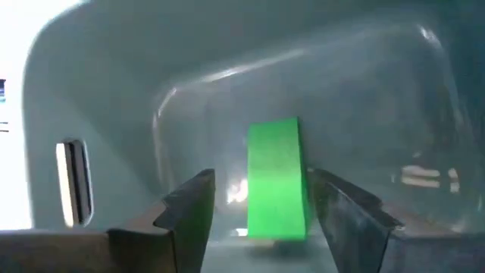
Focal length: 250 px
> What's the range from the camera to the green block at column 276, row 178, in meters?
Approx. 0.129 m
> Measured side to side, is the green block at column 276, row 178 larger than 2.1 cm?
Yes
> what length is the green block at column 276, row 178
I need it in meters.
Approx. 0.061 m
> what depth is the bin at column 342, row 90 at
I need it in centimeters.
Approx. 13.5 cm
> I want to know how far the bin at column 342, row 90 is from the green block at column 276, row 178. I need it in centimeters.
Approx. 6.0 cm
